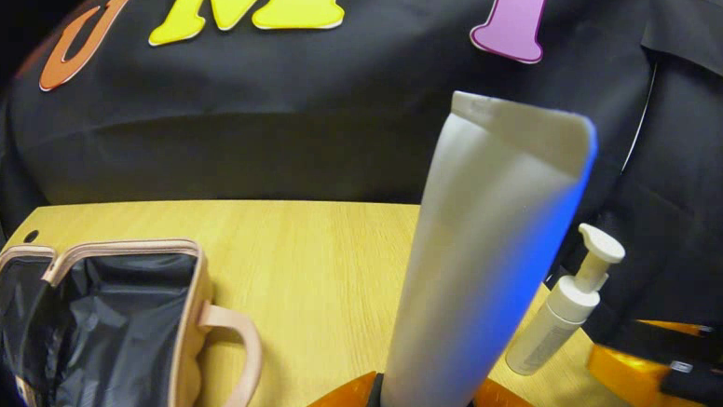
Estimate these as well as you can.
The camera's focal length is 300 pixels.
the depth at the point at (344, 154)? 19.7 in.
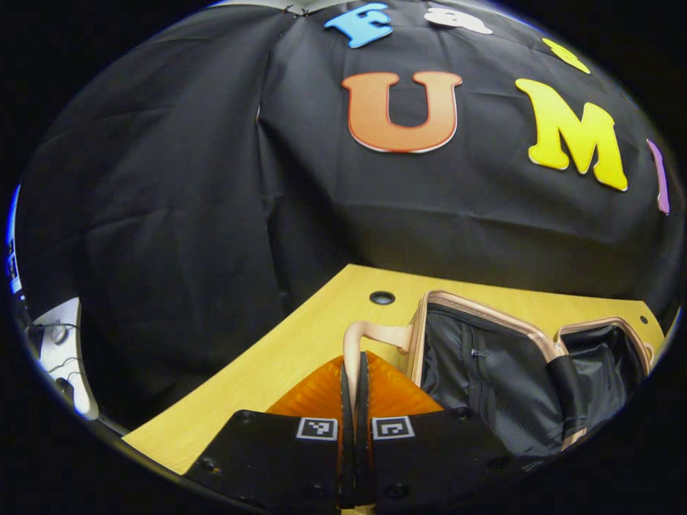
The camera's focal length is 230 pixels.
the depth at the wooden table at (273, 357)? 10.4 in.
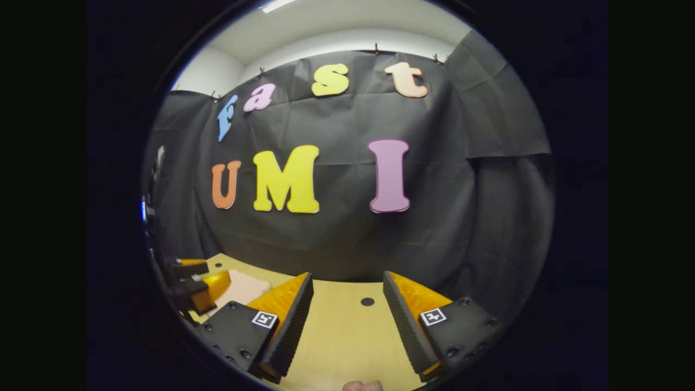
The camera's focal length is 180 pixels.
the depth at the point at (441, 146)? 25.2 in.
